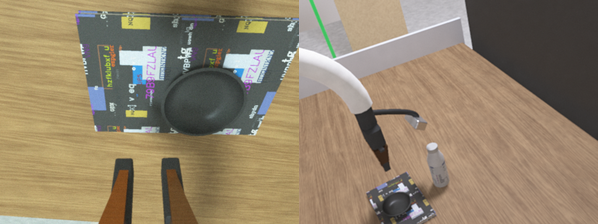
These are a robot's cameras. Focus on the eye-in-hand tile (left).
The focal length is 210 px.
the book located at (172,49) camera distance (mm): 188
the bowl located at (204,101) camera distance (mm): 219
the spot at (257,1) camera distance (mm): 174
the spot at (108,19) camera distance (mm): 172
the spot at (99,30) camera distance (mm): 177
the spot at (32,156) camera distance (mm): 297
